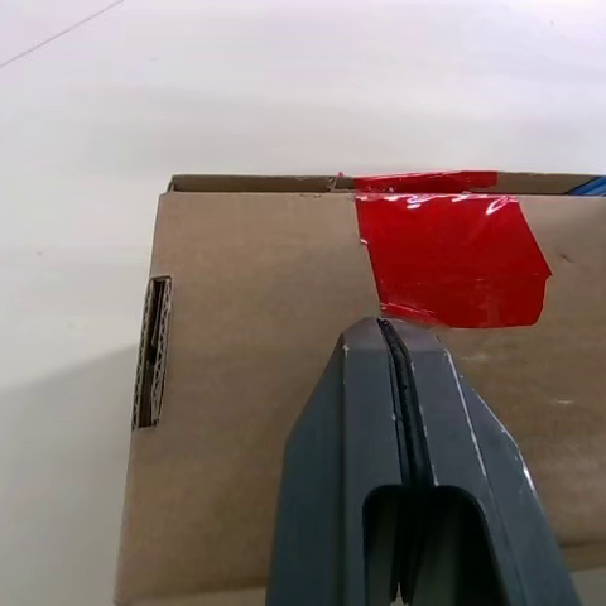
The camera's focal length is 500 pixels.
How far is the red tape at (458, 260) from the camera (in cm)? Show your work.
Physical size ≈ 4.3 cm
Opposite edges: (371, 260), (544, 260)
Size in the image = 544 - 371 = 173 px
Distance from the camera = focal length · physical size / size in the image = 500 · 4.3 / 173 = 12.4 cm
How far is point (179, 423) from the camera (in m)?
0.088
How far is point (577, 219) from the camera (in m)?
0.131
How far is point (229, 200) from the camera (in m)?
0.122
